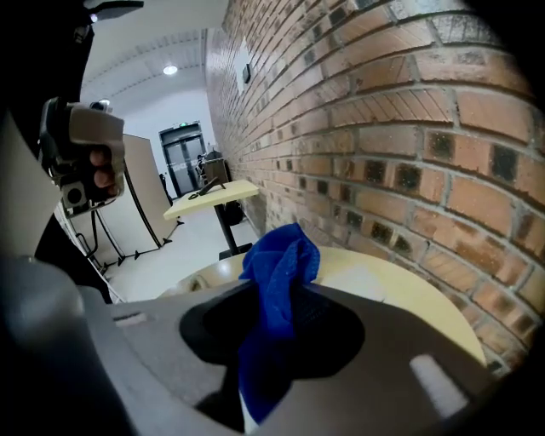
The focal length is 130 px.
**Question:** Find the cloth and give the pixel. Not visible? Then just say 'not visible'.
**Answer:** (x=281, y=280)

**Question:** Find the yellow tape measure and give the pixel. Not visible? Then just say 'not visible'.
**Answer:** not visible

